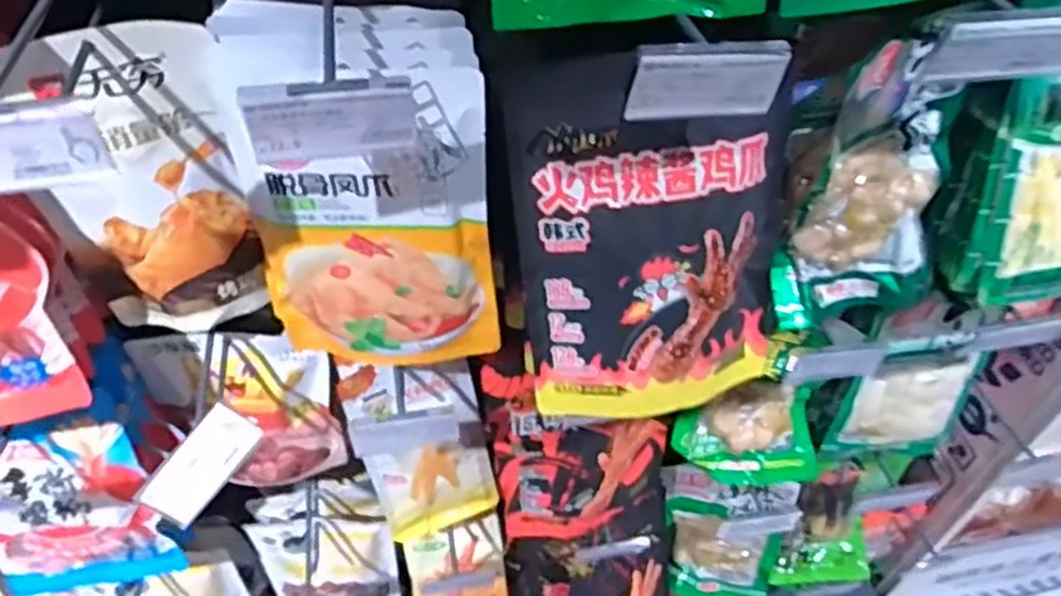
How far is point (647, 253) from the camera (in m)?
0.52
